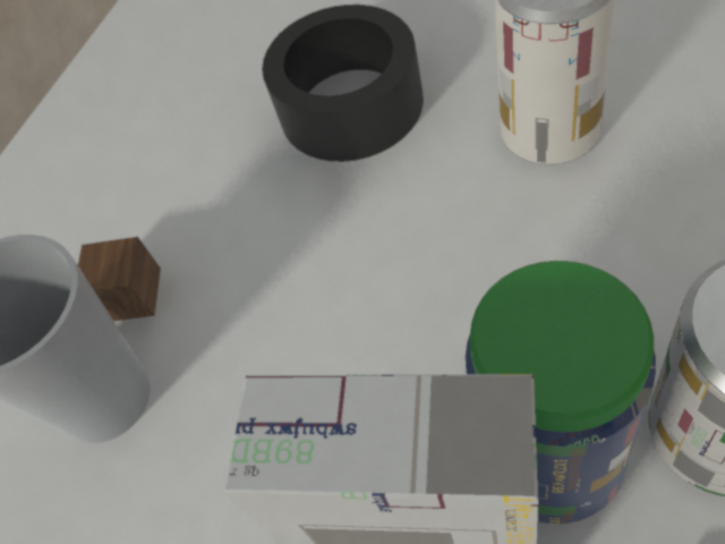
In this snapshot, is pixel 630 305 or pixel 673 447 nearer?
pixel 630 305

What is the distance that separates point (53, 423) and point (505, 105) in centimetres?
32.0

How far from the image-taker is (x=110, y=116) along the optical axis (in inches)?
23.77

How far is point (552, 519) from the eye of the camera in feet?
1.202

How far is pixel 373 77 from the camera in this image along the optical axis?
0.576 meters

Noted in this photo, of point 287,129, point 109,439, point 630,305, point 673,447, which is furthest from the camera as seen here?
point 287,129

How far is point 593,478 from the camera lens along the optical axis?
321 mm

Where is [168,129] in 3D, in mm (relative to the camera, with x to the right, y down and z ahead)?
(-146, -107, 584)

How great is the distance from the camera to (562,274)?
302 millimetres

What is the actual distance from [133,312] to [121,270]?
31 mm

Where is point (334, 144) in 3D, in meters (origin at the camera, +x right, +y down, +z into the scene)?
(-0.019, -0.086, 0.521)

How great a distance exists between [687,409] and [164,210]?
364 millimetres

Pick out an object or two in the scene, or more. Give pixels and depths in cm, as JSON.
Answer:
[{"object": "box", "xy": [387, 458], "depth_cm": 22.6}, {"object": "block", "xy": [121, 277], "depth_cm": 46.6}, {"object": "cup", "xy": [13, 317], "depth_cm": 42.4}]

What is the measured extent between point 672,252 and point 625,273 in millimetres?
31

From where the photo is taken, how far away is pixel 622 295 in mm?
292

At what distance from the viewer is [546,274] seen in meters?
0.303

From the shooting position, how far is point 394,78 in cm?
50.2

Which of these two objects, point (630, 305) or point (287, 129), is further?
point (287, 129)
